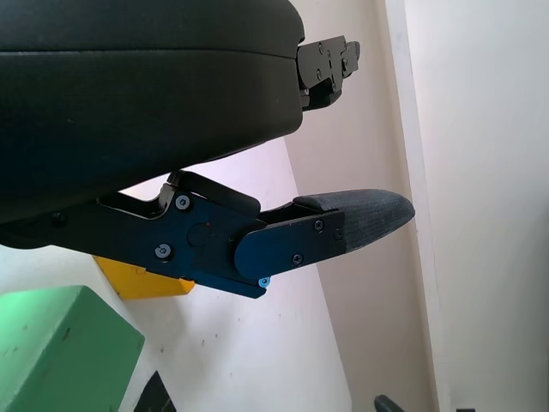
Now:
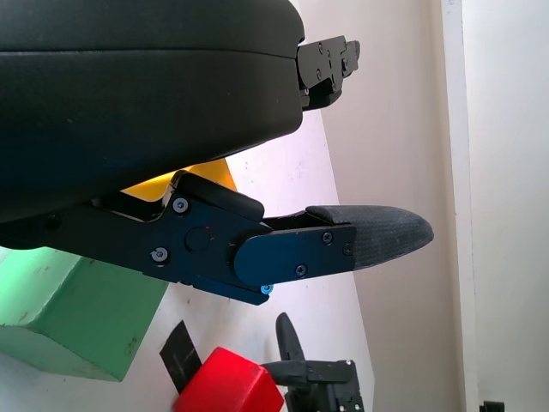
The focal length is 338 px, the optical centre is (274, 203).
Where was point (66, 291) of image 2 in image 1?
[38, 375]
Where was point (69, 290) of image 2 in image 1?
[42, 373]
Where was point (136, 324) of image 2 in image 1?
[112, 395]
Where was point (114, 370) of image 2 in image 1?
out of view
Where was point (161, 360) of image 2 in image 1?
out of view
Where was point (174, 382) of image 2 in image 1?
out of view
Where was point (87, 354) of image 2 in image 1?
out of view
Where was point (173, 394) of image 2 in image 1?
out of view
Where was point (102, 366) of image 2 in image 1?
out of view
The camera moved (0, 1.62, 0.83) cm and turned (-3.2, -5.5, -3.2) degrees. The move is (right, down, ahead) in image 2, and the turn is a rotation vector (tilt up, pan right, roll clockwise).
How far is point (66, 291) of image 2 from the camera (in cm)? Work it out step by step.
Same point in image 1: (38, 375)
Lens distortion: small
Corrected for the turn = (38, 375) rotated by (3.2, 5.5, 3.2) degrees = (81, 331)
Disparity in y = 331 - 291 = 40 px
Pixels from centre = 331 - 203 = 128 px
Depth = (focal length × move down - pixels from centre × move ahead) / disparity = (338 × 1.62 - 128 × 0.83) / 40 = (547.56 - 106.24) / 40 = 441.32 / 40 = 11.0 cm
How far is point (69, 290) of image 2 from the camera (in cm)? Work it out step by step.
Same point in image 1: (42, 373)
Lens distortion: small
Corrected for the turn = (42, 373) rotated by (3.2, 5.5, 3.2) degrees = (84, 330)
Disparity in y = 330 - 290 = 40 px
Pixels from centre = 330 - 203 = 127 px
Depth = (focal length × move down - pixels from centre × move ahead) / disparity = (338 × 1.62 - 127 × 0.83) / 40 = (547.56 - 105.41) / 40 = 442.15 / 40 = 11.1 cm
